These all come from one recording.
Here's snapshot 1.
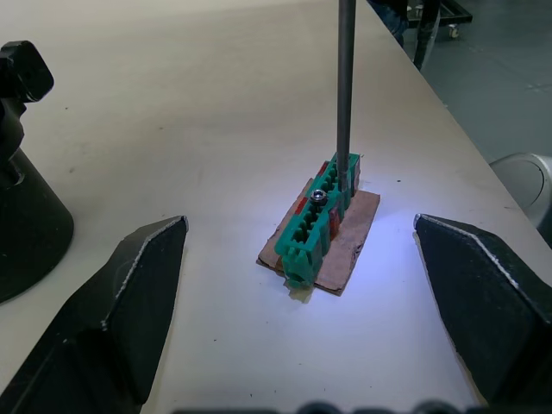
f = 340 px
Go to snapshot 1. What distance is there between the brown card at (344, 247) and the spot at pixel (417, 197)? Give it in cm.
3.4
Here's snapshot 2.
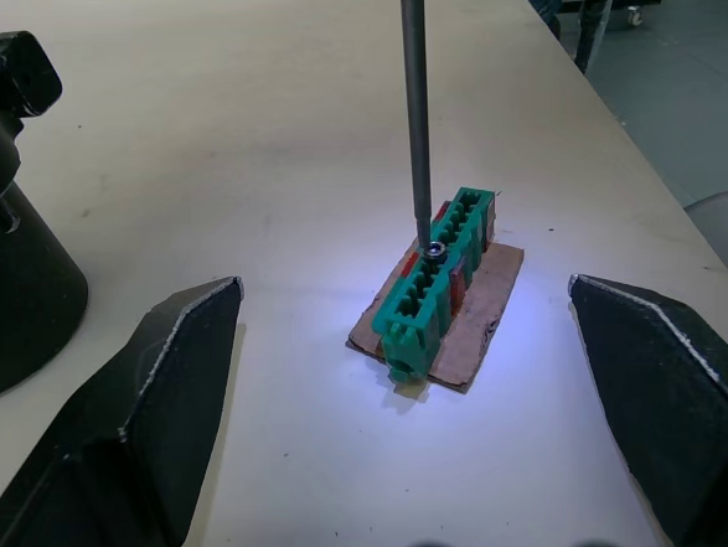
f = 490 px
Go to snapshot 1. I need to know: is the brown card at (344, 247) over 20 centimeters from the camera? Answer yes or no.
No.
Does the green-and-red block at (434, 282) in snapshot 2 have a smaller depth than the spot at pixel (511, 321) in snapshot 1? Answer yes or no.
No.
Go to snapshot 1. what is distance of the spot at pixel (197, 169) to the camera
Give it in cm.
13.9
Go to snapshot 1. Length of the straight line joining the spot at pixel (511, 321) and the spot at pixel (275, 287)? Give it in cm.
5.8
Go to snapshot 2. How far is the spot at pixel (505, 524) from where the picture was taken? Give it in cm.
8.0
